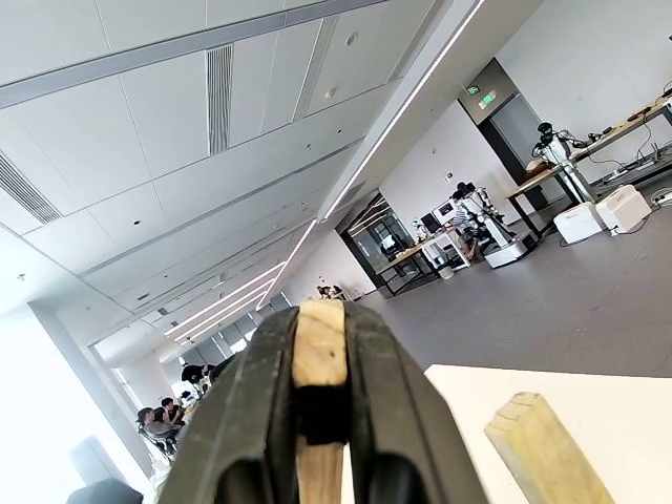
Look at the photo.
camera to the wooden bar seen at column 317, row 352 distance pls
Options: 7.4 cm | 4.0 cm | 13.6 cm
7.4 cm
At what distance from the camera does the surface at column 428, row 395 appear?
Options: 6.2 cm | 4.3 cm | 3.0 cm
6.2 cm
What depth does the camera see the surface at column 4, row 87 at?
Options: 70.9 cm | 132.1 cm | 246.0 cm
132.1 cm
From the camera's point of view, is the surface at column 26, row 102 or the surface at column 295, row 373 farther away?
Options: the surface at column 26, row 102 | the surface at column 295, row 373
the surface at column 26, row 102
Please estimate how far the wooden bar seen at column 317, row 352 lies from the surface at column 15, row 42.
Options: 403.7 cm | 92.9 cm | 44.6 cm | 193.7 cm
193.7 cm
